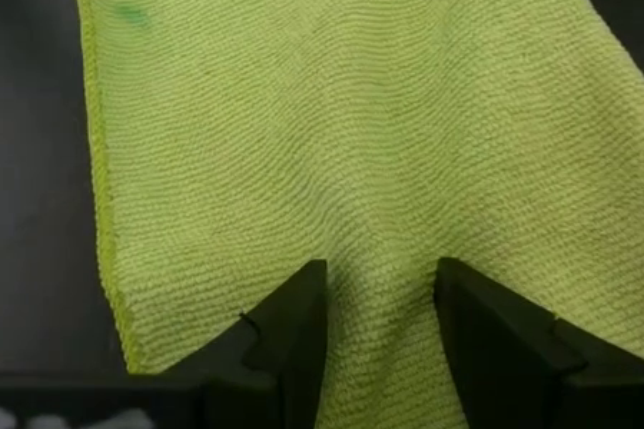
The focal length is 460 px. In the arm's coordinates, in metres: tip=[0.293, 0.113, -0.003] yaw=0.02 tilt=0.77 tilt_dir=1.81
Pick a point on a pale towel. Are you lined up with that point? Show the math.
Pale towel: pixel (378, 339)
Spot straight below the gripper: (381, 274)
Offset right in the image ≈ -0.001 m
Offset up in the image ≈ -0.015 m
Image right, in the arm's axes = (cos(yaw), sin(yaw)) = (cos(0.02), sin(0.02)) = (1.000, 0.020)
Image up, in the arm's axes = (-sin(yaw), cos(yaw)) = (-0.020, 1.000)
Move = offset right · image right + offset up · image up = -0.001 · (1.000, 0.020) + (-0.015) · (-0.020, 1.000) = (-0.001, -0.015) m
Goal = tip + move = (0.293, 0.113) + (-0.001, -0.015) = (0.292, 0.098) m
Distance to move = √((-0.001)² + (-0.015)²) = 0.015 m
Lined up (within 0.02 m)? 0.015 < 0.02, so yes
